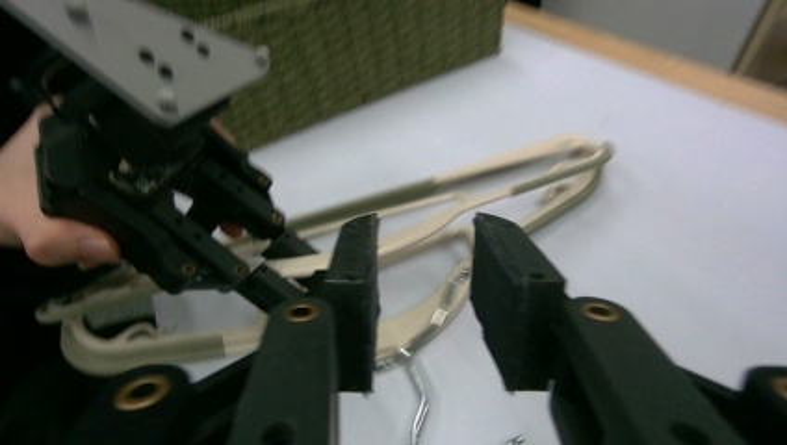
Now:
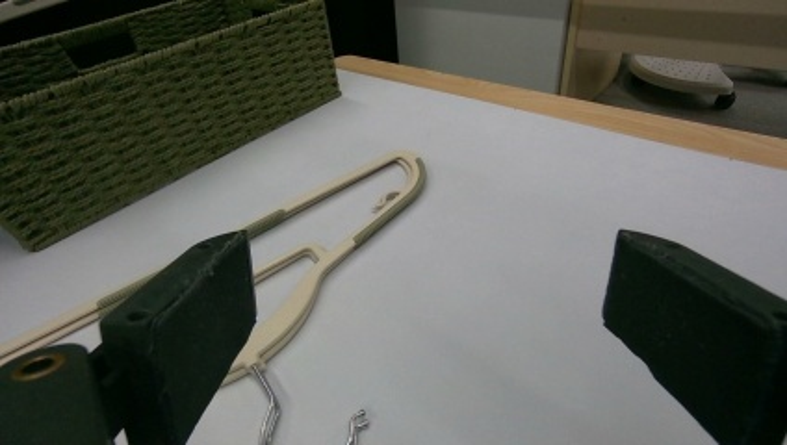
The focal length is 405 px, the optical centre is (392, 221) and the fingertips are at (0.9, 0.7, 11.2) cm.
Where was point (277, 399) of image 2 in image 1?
[426, 393]
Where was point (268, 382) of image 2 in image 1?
[418, 372]
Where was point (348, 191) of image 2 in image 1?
[511, 174]
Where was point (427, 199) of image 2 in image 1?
[601, 201]
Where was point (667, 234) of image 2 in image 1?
out of view
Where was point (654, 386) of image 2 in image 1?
out of view
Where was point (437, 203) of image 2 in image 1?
[613, 209]
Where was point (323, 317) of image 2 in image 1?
[472, 318]
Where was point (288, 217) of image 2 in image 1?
[437, 192]
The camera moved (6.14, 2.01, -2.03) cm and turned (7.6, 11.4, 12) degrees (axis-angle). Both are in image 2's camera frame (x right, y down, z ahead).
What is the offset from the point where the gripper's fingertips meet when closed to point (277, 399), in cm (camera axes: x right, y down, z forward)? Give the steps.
In image 1: (426, 393)
Lens distortion: small
Corrected for the turn = (426, 393) rotated by (-7.6, -11.4, -12) degrees = (388, 456)
Parallax in x = 388 - 277 = 111 px
Pixels from centre = 388 - 392 = -4 px
Depth = (focal length * move right - pixels from centre * move ahead) / parallax = (405 * 6.14 - (-4) * (-2.03)) / 111 = (2486.7 - 8.12) / 111 = 2478.58 / 111 = 22.3 cm
Right of the camera = (x - centre x) * depth / focal length = (277 - 392) * 22.3 / 405 = -6.3 cm
Down from the camera = (y - centre y) * depth / focal length = (399 - 221) * 22.3 / 405 = 9.8 cm
Offset = (right, down, depth) - fingertips = (-6.3, 9.8, 22.3) - (0.9, 0.7, 11.2) = (-7.2, 9.1, 11.1) cm
Between the fingers? no
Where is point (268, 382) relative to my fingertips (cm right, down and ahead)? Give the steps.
In image 1: (418, 372)
Lens distortion: small
Corrected for the turn = (418, 372) rotated by (-7.6, -11.4, -12) degrees = (375, 436)
Parallax in x = 375 - 268 = 107 px
Pixels from centre = 375 - 392 = -17 px
Depth = (focal length * move right - pixels from centre * move ahead) / parallax = (405 * 6.14 - (-17) * (-2.03)) / 107 = (2486.7 - 34.51) / 107 = 2452.19 / 107 = 22.9 cm
Right of the camera = (x - centre x) * depth / focal length = (268 - 392) * 22.9 / 405 = -7.0 cm
Down from the camera = (y - centre y) * depth / focal length = (382 - 221) * 22.9 / 405 = 9.1 cm
Offset = (right, down, depth) - fingertips = (-7.0, 9.1, 22.9) - (0.9, 0.7, 11.2) = (-7.9, 8.4, 11.7) cm
Between the fingers? no
